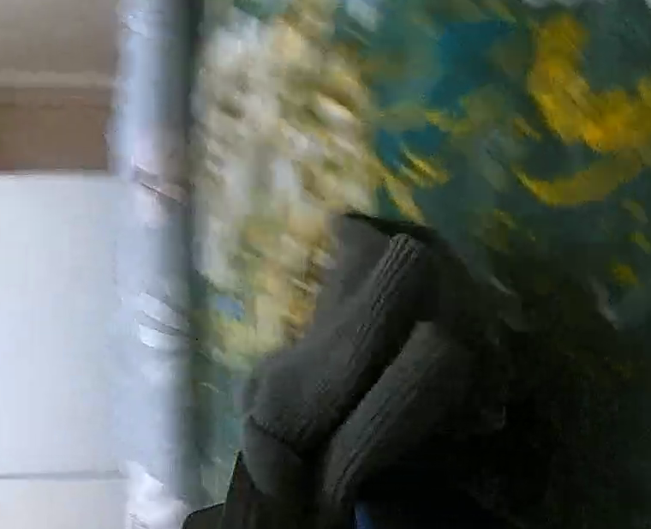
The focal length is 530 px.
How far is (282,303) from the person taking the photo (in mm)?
361

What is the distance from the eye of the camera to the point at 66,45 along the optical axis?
2.377 metres

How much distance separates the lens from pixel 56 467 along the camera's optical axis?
1.492m

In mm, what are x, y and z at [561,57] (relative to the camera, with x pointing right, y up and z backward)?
(71, 64, -141)

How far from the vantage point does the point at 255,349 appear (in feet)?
1.371

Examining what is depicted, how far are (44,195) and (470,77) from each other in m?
1.745

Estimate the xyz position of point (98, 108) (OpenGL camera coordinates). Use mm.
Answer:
(-1263, 910, -2716)

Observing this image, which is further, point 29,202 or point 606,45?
point 29,202

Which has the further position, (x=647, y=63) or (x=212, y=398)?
(x=212, y=398)

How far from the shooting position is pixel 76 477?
59.66 inches

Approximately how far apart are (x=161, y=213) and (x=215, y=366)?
0.190 meters

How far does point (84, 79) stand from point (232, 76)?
2.710 m

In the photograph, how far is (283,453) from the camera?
0.102 metres

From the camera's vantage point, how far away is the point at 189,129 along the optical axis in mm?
618

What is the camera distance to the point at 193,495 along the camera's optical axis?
57.6cm

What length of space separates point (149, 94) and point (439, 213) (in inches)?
20.68
